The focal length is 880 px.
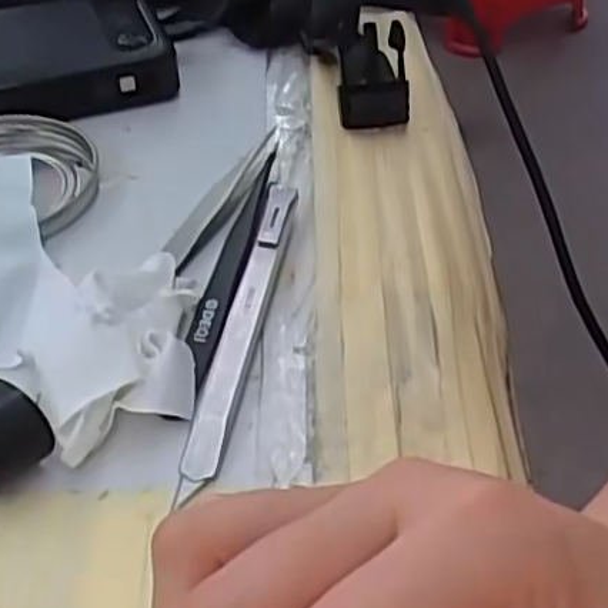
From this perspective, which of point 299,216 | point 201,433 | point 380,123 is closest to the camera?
point 201,433

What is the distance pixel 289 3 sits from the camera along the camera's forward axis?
43.9 centimetres

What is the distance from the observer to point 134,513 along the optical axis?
9.85 inches

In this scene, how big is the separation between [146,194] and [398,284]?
0.380 ft

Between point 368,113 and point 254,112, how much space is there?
6.4 centimetres

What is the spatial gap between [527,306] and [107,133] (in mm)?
979

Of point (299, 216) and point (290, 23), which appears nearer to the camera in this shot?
point (299, 216)

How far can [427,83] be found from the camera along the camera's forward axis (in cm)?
41.1

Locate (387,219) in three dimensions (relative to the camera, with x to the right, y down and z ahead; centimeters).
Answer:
(3.1, -3.2, 32.9)

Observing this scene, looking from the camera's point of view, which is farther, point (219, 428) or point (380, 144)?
point (380, 144)

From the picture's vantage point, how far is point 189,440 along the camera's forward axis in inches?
10.32

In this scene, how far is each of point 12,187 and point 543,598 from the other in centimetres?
25.8

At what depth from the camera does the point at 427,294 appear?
0.299 meters

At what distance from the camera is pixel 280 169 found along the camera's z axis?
0.367 metres

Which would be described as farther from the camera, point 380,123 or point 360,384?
point 380,123

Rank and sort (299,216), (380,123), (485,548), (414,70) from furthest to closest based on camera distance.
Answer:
(414,70), (380,123), (299,216), (485,548)

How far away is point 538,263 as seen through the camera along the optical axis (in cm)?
123.3

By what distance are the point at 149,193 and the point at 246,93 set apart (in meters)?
0.092

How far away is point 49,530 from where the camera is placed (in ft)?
0.810

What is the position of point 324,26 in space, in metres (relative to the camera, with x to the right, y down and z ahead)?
(0.010, -0.134, 0.422)

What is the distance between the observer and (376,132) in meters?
0.372

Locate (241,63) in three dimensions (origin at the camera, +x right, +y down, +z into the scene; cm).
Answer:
(-3.1, -12.1, 44.0)

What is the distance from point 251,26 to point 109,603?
0.996 ft
